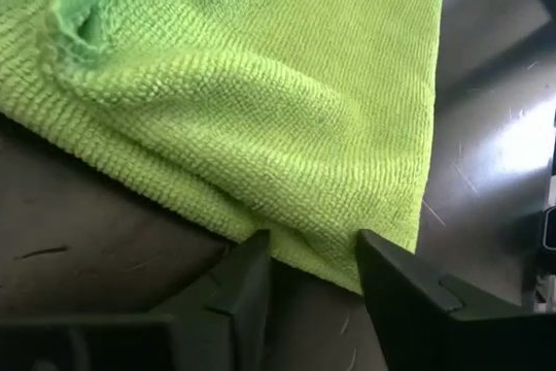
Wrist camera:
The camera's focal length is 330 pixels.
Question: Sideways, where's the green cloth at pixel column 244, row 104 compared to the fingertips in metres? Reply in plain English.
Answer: 0.022m left.

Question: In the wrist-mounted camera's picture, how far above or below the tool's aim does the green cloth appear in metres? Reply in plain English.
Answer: Target offset 0.045m up.

